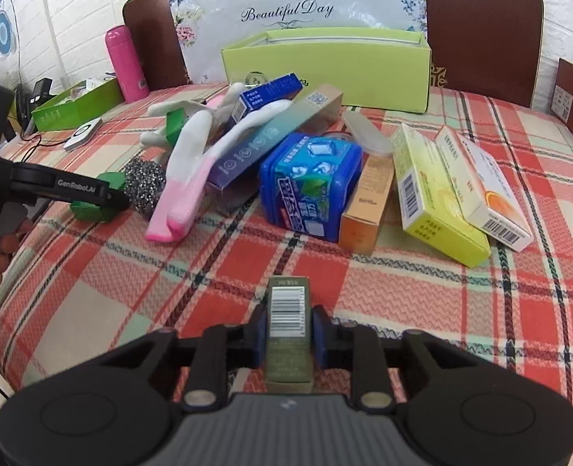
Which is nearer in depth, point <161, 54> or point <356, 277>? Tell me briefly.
Closer: point <356, 277>

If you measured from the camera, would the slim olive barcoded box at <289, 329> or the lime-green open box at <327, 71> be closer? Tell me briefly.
The slim olive barcoded box, it seems.

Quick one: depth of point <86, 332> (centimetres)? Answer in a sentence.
It's 17.2 centimetres away.

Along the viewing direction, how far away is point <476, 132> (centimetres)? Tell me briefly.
Maybe 30.4 centimetres.

